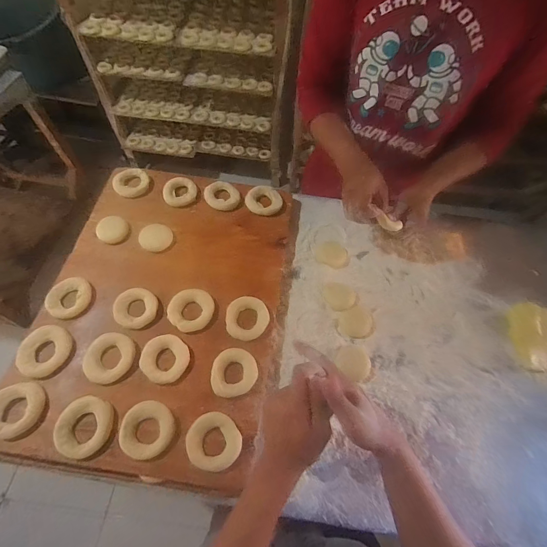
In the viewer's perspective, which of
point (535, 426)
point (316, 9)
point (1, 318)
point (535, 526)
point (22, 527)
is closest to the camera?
point (535, 526)

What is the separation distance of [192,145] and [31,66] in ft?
3.201

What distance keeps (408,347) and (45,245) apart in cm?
173.3

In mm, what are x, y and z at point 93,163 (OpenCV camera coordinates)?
(-1218, -745, 2094)

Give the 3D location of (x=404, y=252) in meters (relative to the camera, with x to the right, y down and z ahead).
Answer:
(0.292, -0.047, 0.691)

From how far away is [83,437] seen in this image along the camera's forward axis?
47.6 centimetres

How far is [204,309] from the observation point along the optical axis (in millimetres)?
587

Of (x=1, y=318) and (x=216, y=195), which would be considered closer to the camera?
(x=216, y=195)

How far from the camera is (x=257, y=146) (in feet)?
5.818

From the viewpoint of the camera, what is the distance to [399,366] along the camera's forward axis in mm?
584

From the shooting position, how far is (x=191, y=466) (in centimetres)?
47.4

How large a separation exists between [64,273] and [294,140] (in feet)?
4.493

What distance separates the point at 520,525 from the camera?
0.470m

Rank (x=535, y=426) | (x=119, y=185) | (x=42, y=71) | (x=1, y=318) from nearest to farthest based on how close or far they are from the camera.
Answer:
(x=535, y=426), (x=119, y=185), (x=1, y=318), (x=42, y=71)

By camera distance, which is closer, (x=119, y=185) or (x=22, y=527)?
(x=119, y=185)

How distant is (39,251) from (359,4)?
169.9 cm

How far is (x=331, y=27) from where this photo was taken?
616 mm

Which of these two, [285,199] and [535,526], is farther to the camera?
[285,199]

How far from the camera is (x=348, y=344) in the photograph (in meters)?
0.595

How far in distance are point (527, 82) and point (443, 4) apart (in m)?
0.247

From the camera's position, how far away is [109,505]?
126.2 cm

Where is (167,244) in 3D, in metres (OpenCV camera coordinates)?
(-0.221, -0.061, 0.650)

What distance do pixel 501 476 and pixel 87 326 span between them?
29.54 inches
